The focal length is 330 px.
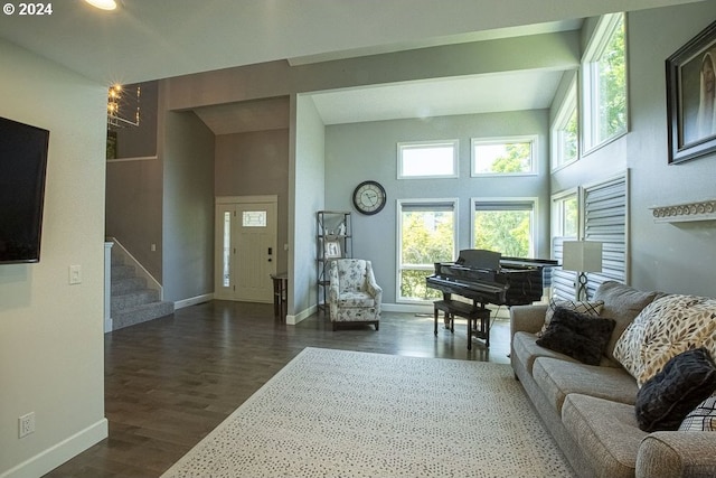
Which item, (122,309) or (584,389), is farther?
(122,309)

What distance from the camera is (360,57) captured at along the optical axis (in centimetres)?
484

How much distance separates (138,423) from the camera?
7.84 ft

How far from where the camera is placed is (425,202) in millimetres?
5832

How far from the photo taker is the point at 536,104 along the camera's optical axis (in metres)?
5.31

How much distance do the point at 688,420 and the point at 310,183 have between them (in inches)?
200

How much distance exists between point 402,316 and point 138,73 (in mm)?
4790

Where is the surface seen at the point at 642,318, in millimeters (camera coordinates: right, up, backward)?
(1841, -514, -2133)

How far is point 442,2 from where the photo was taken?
150 centimetres

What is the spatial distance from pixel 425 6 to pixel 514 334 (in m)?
2.82

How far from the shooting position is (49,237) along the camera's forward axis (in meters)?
1.91

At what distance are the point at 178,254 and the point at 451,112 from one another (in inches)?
222

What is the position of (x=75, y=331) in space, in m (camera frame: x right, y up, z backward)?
(-1.78, -0.58, -2.07)

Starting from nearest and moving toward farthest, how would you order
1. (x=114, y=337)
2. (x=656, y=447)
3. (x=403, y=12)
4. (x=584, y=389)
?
(x=656, y=447)
(x=403, y=12)
(x=584, y=389)
(x=114, y=337)

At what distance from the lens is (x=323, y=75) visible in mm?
5016

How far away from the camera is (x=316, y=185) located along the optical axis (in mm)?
5863

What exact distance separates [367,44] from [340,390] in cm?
266

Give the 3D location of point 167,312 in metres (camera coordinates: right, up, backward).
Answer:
(-3.33, -1.29, -5.75)

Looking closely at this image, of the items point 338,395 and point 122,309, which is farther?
point 122,309

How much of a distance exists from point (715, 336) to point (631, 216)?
67.7 inches

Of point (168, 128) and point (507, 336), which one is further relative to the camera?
point (168, 128)

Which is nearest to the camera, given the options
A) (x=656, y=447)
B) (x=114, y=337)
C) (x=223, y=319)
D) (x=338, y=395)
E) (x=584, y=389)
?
(x=656, y=447)

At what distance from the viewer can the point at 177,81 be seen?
5.88 metres
